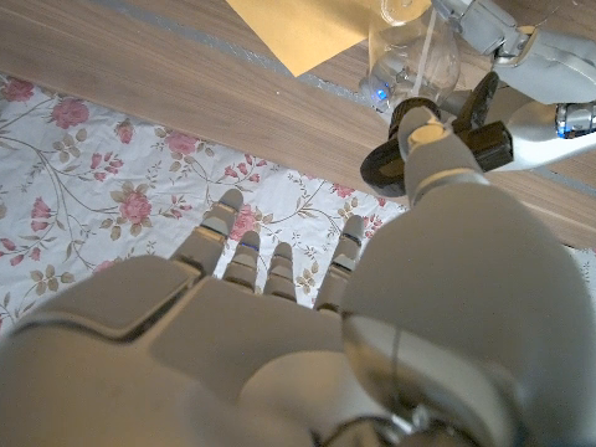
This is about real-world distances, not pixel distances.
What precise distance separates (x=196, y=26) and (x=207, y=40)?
18 millimetres

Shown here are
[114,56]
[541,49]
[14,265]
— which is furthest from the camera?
[14,265]

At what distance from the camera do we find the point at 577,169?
440 mm

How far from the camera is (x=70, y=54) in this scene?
45.3 centimetres

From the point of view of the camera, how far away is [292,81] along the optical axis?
15.93 inches

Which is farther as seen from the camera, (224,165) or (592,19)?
(224,165)

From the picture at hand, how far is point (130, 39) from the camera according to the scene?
0.399 meters

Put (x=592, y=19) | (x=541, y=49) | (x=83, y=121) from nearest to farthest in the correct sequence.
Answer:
(x=541, y=49)
(x=592, y=19)
(x=83, y=121)

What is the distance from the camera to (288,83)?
1.347 feet

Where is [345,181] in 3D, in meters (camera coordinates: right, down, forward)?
(0.114, -0.089, 0.648)

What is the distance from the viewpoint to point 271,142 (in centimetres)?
56.2

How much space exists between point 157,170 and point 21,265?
271 millimetres

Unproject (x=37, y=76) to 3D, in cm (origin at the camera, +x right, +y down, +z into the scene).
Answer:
(-46.6, -24.3, 52.5)

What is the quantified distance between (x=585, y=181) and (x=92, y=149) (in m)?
0.916

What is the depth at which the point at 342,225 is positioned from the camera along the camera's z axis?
0.660 meters

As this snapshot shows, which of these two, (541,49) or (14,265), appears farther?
(14,265)

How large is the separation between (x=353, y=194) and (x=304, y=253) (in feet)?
0.611

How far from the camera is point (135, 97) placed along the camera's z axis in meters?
0.520

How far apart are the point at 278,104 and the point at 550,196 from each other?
55.3 cm

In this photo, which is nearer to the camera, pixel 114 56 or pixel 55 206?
pixel 114 56

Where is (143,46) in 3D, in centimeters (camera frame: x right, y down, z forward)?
(-21.7, -23.0, 40.7)

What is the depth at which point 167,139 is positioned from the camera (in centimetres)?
60.3

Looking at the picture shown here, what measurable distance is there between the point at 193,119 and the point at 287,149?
187 millimetres
